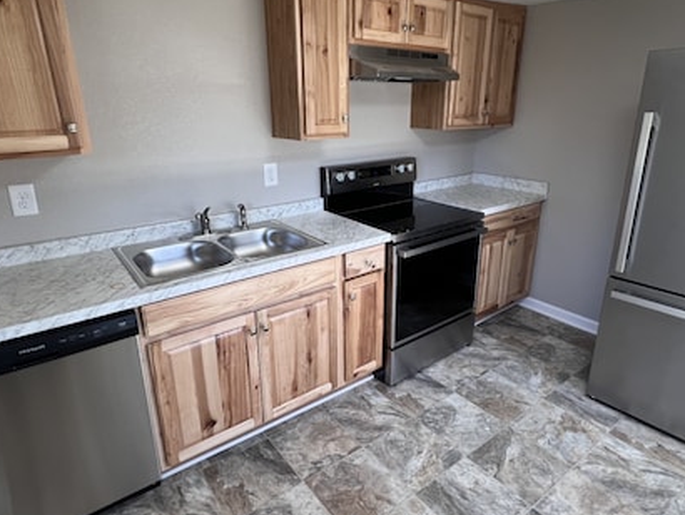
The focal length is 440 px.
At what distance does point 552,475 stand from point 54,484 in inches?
81.9

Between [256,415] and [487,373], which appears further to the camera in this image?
[487,373]

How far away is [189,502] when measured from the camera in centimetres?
193

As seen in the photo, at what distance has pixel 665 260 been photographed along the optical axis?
203cm

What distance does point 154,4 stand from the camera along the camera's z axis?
197 centimetres

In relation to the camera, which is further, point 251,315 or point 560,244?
point 560,244

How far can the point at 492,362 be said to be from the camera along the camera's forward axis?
2.87 metres

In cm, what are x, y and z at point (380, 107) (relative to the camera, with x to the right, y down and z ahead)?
(26, -102, 292)

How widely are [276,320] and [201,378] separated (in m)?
0.41

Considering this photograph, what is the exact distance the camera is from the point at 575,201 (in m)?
3.09

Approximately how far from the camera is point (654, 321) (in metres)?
2.15

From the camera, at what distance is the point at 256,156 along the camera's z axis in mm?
2446

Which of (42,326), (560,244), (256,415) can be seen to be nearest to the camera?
(42,326)

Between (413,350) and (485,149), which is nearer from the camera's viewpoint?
(413,350)

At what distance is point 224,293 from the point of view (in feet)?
6.18

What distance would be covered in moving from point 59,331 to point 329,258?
1.15m

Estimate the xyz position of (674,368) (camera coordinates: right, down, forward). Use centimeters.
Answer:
(164, 55, 213)

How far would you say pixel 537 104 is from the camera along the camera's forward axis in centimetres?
316

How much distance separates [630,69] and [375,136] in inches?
64.3

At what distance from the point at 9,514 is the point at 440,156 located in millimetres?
3141

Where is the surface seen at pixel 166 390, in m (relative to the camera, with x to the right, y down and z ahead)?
(-0.73, 0.55, 1.85)

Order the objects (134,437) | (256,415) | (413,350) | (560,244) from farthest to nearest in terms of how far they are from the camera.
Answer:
(560,244) → (413,350) → (256,415) → (134,437)

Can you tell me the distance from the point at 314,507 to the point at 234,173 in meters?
1.68
